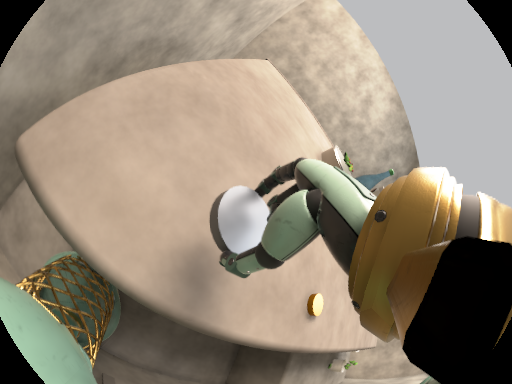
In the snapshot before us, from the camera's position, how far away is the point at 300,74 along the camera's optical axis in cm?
218.3

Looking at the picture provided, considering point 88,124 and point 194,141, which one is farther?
point 194,141

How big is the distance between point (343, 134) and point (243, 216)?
3070 millimetres

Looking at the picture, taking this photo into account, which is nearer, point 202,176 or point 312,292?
point 202,176

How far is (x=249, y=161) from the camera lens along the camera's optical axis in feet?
1.03

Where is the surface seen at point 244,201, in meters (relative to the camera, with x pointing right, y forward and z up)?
(-0.010, 0.154, -0.009)

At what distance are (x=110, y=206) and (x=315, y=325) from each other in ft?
1.41

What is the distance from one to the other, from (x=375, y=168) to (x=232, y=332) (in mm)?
3561

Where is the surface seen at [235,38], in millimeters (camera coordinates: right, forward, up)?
(-196, 1168, 1465)

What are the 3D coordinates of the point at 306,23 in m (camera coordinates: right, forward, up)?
(0.739, 1.565, 2.467)

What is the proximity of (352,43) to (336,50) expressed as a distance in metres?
0.29

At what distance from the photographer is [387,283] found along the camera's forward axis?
28 mm

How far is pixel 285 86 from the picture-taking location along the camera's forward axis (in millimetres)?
755

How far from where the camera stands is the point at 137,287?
12.0 cm

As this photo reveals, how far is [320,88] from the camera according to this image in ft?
7.33

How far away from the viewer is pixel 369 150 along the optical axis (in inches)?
102.08

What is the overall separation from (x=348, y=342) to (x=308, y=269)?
1.413 ft

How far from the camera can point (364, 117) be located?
226.2 cm

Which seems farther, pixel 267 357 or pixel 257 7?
pixel 257 7

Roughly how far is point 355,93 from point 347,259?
297.8cm

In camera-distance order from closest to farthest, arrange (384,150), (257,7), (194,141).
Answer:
1. (194,141)
2. (257,7)
3. (384,150)

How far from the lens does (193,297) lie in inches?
6.17

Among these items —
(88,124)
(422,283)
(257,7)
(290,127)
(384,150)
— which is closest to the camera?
(422,283)
